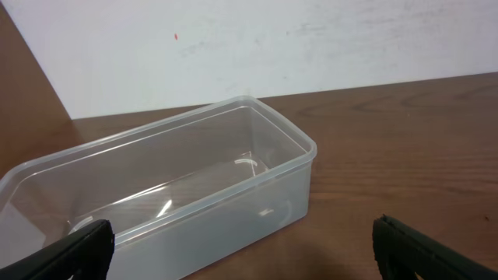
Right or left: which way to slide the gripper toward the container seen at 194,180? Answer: left
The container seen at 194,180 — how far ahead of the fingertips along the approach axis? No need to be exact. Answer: 25 cm
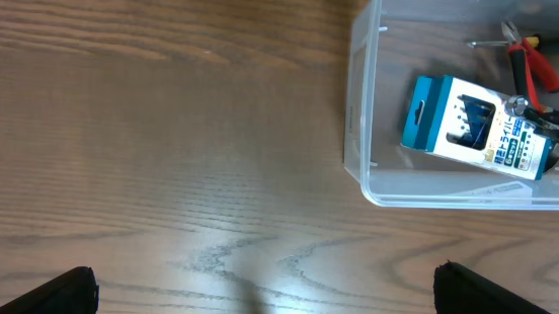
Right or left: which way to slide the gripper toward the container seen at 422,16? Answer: right
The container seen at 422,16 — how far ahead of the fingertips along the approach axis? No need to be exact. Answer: 30 cm
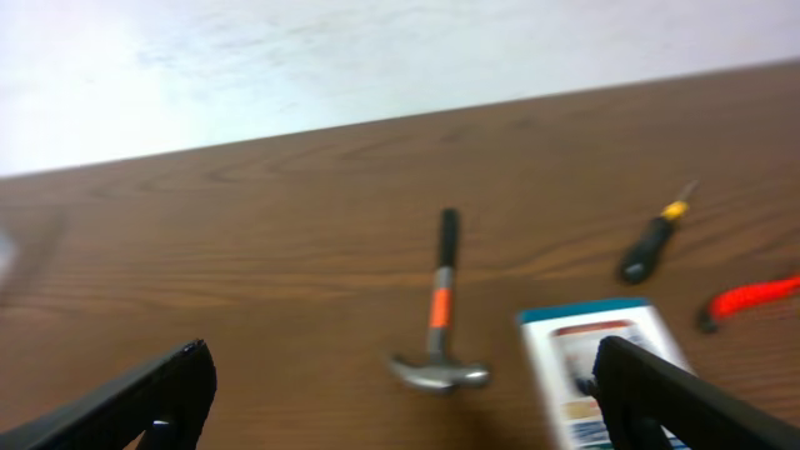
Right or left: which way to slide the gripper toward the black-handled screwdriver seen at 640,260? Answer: right
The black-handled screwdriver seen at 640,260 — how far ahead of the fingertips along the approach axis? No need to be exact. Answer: 18 cm
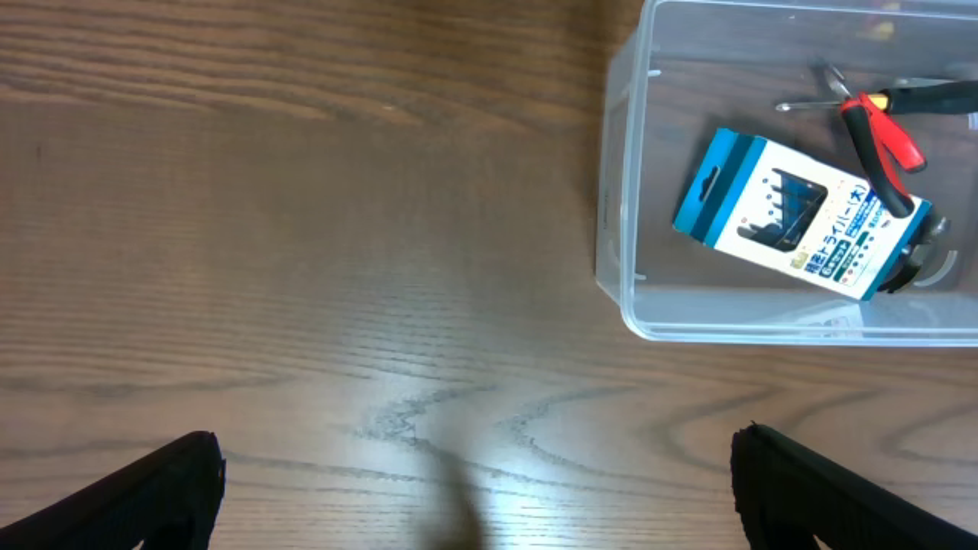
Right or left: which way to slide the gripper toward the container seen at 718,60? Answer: right
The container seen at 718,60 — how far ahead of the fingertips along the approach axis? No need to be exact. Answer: 31 cm
